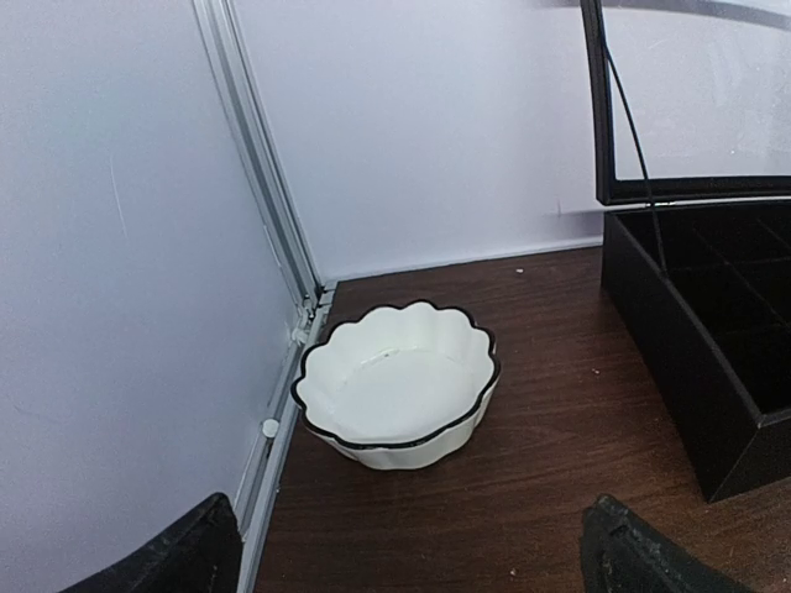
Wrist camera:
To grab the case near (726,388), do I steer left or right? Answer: right
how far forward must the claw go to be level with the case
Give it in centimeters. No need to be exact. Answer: roughly 8 centimetres
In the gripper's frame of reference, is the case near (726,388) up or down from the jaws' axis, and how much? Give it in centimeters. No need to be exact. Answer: 2 centimetres down
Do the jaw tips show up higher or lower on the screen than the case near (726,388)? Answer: lower
